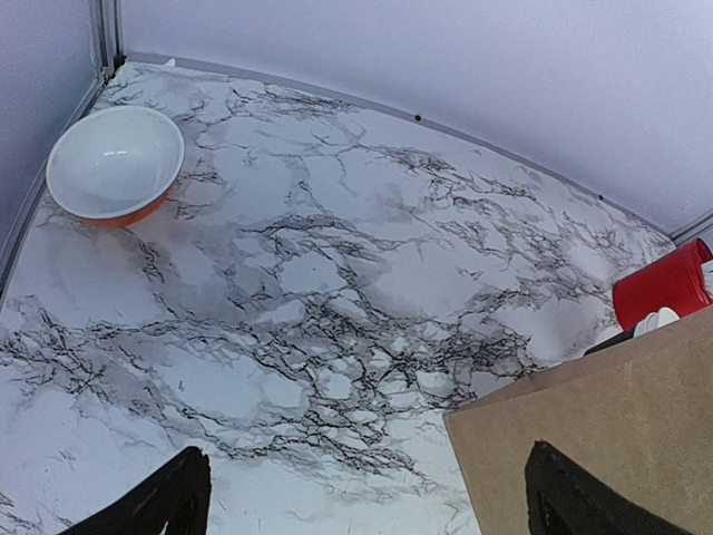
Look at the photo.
> Is the bag at column 625, row 409 positioned less than 7.8 centimetres from the arm's fingertips? (yes/no)
No.
